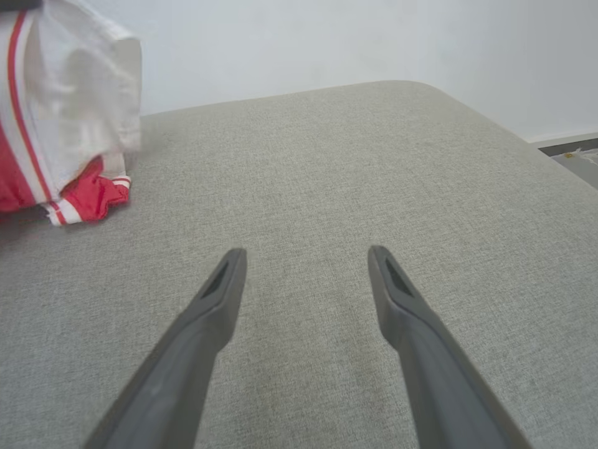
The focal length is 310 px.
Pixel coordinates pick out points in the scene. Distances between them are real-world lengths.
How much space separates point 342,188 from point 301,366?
14.8 cm

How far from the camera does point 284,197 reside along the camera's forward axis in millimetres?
249

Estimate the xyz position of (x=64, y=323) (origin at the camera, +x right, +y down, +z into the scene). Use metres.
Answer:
(-0.140, 0.059, 0.182)

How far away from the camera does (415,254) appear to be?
0.657 ft

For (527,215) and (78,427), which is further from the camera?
(527,215)

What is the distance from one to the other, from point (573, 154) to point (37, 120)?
1131 mm

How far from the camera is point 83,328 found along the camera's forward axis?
0.587 feet

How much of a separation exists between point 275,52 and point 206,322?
0.609 m

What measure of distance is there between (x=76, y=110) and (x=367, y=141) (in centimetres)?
24.6

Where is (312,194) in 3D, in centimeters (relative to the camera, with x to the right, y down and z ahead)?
(1.1, -2.5, 25.1)

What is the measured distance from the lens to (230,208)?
0.244 m

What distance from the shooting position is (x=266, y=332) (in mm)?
169

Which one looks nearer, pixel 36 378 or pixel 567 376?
pixel 567 376

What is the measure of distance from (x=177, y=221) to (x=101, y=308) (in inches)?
3.09

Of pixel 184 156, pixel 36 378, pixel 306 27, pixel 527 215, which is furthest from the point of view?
pixel 306 27

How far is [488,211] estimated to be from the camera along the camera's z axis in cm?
22.5

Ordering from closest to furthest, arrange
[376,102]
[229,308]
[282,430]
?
[229,308] < [282,430] < [376,102]

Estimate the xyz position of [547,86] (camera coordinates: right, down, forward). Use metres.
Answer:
(0.596, -0.331, 0.699)

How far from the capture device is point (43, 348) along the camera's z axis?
0.566ft

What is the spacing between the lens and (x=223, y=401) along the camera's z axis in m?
0.145

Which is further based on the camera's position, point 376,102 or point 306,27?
point 306,27

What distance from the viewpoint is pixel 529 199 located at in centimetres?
23.3

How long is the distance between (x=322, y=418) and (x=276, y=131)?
0.281m
